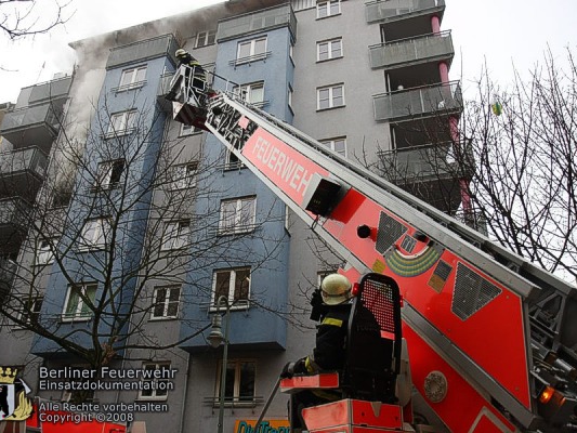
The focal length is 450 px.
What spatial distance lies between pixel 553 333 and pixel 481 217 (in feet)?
21.6

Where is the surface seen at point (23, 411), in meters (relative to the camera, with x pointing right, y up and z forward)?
(-3.30, -2.43, 5.54)

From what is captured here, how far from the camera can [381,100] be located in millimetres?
17481

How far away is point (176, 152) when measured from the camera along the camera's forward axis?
754 inches

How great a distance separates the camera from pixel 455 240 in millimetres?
3254

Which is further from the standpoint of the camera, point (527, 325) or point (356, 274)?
point (356, 274)

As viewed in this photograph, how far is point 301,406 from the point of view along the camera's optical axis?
353 centimetres

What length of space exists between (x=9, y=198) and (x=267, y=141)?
10512 mm

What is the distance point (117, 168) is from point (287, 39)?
10.4 metres

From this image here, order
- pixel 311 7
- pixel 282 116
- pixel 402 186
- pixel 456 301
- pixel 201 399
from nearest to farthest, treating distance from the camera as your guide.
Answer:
pixel 456 301
pixel 402 186
pixel 201 399
pixel 282 116
pixel 311 7

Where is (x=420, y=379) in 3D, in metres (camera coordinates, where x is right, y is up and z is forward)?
(0.99, -1.22, 3.37)

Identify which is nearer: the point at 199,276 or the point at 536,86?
the point at 536,86

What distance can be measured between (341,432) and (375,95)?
1656 centimetres

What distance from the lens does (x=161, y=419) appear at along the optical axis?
45.8ft

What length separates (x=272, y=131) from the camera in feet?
20.6

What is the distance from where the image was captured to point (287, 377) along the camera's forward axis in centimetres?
347

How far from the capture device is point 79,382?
33.4 ft

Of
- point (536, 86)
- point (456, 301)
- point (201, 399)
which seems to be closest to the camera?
point (456, 301)

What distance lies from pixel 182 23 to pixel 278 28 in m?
6.74

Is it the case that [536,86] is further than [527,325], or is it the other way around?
[536,86]

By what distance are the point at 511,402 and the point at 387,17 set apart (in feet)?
66.0

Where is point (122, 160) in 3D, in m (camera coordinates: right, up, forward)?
(-4.81, 1.62, 12.95)

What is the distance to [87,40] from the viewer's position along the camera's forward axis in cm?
2633
